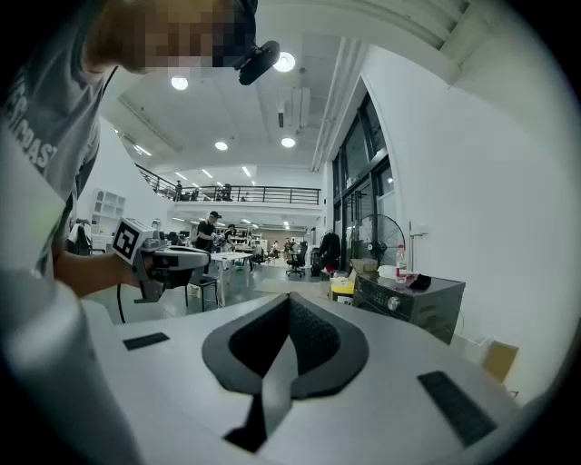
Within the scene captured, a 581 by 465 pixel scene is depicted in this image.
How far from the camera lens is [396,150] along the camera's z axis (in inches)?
54.30

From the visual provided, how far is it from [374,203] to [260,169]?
544.3cm

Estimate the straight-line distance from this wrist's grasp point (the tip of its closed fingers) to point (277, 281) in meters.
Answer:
3.928

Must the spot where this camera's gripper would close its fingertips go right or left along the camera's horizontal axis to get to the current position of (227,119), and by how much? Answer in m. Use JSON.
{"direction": "left", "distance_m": 2.310}

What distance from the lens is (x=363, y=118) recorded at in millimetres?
2580

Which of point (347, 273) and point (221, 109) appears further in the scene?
point (221, 109)

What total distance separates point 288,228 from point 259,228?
1427mm

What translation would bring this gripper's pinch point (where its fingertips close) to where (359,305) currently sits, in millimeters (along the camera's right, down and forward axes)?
(464, 476, 719)

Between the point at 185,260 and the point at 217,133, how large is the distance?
6.420 metres

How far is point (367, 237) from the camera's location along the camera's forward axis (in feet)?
8.948

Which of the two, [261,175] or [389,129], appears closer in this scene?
[389,129]

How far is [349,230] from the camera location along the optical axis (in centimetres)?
376.7

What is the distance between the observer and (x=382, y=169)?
220.0 centimetres

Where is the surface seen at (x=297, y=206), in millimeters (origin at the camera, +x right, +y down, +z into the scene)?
(211, -964, 5967)

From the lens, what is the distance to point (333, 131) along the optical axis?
382.4 centimetres

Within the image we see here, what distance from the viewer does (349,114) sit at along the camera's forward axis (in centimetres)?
287.8

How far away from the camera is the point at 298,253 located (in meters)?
4.674

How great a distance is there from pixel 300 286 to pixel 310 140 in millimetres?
5204

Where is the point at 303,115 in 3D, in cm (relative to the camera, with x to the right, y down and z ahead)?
(35.9, -363.1, 371.5)

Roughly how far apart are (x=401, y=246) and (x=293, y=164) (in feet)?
20.794

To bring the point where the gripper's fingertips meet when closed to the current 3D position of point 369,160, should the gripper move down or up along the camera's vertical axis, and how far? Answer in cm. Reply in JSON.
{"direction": "up", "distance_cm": 147.0}

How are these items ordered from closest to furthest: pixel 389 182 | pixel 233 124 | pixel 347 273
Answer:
pixel 389 182 < pixel 347 273 < pixel 233 124

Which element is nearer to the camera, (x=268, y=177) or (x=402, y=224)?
(x=402, y=224)

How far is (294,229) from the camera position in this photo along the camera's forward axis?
657.6 centimetres

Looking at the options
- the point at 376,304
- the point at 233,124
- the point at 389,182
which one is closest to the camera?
the point at 376,304

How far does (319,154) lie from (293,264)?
14.317 ft

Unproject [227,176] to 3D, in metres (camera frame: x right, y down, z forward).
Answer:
(-3.252, -2.606, 6.310)
